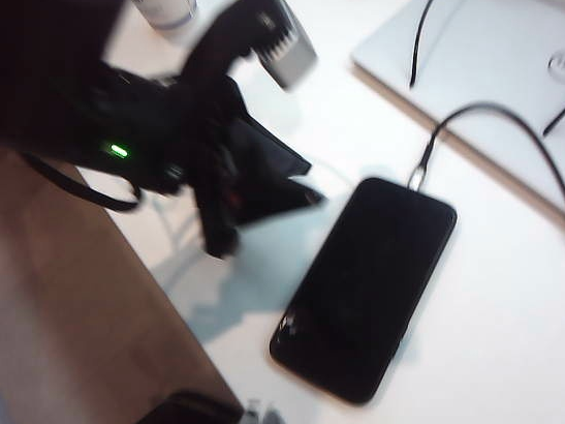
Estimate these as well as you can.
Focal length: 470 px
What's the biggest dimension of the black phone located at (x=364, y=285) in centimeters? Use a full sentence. Along its longest axis, the black phone located at (x=364, y=285) measures 16.1 cm.
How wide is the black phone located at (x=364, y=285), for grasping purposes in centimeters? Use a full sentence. To fit around the black phone located at (x=364, y=285), the fingers should spread 8.2 cm.
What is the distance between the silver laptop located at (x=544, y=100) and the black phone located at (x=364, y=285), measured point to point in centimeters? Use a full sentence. Between the silver laptop located at (x=544, y=100) and the black phone located at (x=364, y=285), the distance is 20.4 cm.
